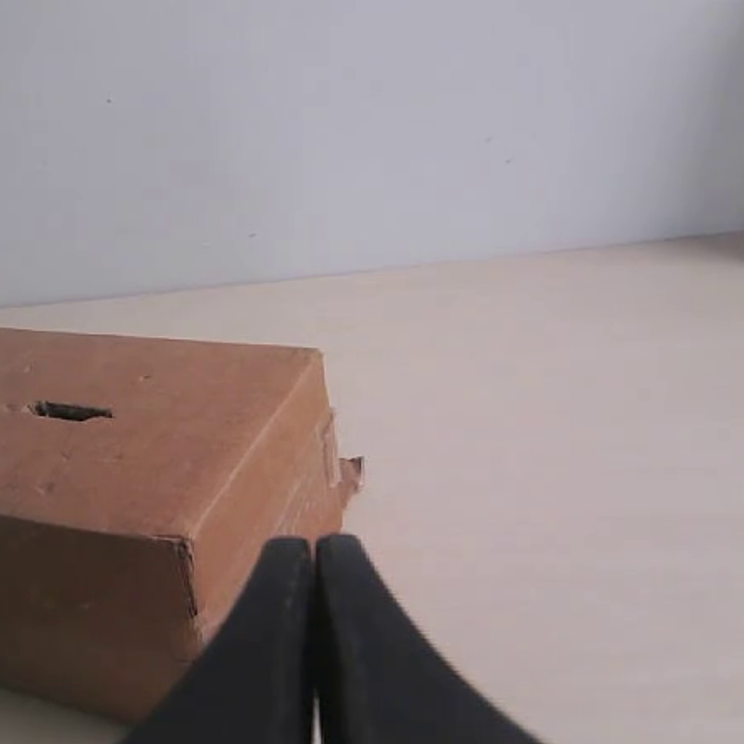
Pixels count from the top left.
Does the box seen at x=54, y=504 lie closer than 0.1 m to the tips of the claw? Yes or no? no
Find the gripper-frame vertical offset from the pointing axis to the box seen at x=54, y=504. down 0.080 m
